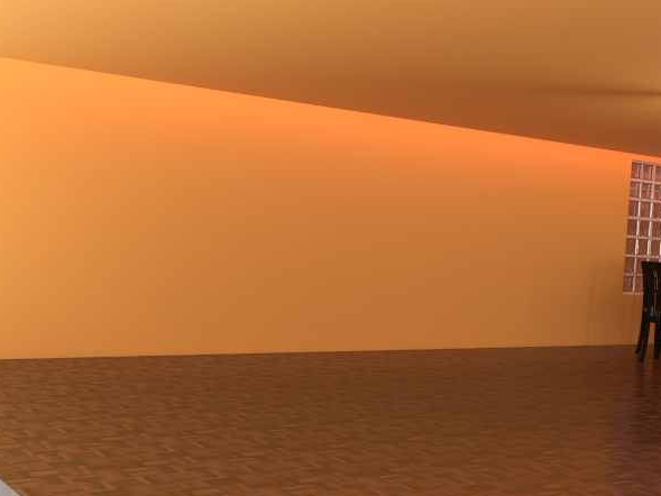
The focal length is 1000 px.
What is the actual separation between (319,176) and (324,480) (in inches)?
148

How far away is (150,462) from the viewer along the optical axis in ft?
12.4

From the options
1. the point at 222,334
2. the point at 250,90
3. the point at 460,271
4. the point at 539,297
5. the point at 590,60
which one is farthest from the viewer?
the point at 539,297

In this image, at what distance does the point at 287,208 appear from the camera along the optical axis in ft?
23.1

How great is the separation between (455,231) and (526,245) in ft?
2.68

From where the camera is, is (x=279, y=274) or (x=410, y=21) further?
(x=279, y=274)

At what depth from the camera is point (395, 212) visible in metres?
7.57

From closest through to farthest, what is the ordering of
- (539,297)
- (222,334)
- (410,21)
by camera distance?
(410,21) → (222,334) → (539,297)

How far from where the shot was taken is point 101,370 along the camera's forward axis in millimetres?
5803

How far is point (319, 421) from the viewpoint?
4749mm

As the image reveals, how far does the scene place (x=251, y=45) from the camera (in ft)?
14.6

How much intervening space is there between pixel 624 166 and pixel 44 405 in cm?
608

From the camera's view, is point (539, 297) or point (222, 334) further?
point (539, 297)

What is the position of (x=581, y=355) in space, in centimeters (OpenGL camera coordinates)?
(206, -88, -811)

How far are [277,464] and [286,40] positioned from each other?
1776 mm

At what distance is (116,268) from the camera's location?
6352mm

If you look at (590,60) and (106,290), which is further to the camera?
(106,290)

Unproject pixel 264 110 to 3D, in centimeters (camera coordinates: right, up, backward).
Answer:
(-46, 95, -688)

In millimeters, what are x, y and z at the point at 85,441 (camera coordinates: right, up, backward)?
(-981, -777, -4057)

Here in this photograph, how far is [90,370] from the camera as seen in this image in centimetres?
578

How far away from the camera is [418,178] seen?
7.67 metres

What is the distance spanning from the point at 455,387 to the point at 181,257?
199 cm

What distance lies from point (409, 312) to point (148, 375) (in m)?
2.56
